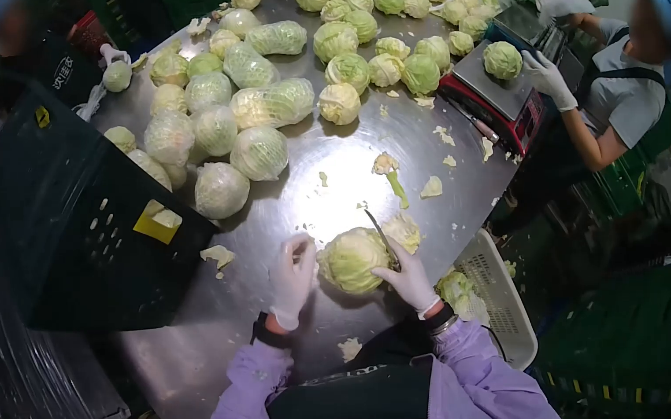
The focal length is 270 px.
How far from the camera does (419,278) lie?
0.425 metres

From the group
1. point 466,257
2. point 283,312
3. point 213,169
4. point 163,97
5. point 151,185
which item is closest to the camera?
point 283,312

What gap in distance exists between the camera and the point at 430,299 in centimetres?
41.0

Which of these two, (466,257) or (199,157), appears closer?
(199,157)

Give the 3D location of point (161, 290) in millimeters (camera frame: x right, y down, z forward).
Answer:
(-355, 175, 458)

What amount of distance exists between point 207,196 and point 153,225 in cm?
14.2

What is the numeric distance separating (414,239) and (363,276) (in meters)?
0.175

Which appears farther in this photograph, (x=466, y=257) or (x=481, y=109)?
(x=466, y=257)

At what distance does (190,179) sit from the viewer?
2.009ft

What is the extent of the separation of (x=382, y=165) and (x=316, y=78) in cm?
40.0

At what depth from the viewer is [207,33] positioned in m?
0.786

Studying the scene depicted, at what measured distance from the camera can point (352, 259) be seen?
448mm

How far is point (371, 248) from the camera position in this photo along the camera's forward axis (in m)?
0.463

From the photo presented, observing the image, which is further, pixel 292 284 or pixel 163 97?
pixel 163 97

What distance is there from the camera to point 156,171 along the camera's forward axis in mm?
460

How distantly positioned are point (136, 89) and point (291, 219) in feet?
2.636

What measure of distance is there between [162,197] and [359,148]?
459mm

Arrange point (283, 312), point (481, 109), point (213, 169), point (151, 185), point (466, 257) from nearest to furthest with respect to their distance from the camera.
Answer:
point (283, 312) → point (151, 185) → point (213, 169) → point (481, 109) → point (466, 257)

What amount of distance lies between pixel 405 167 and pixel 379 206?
123mm

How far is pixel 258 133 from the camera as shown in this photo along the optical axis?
0.525 m

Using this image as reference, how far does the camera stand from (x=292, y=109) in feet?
1.917

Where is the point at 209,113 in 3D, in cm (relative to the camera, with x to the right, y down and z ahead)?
(-26.6, -20.0, 50.4)

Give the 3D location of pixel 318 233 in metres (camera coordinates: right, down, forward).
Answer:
(-0.036, 0.053, 0.593)
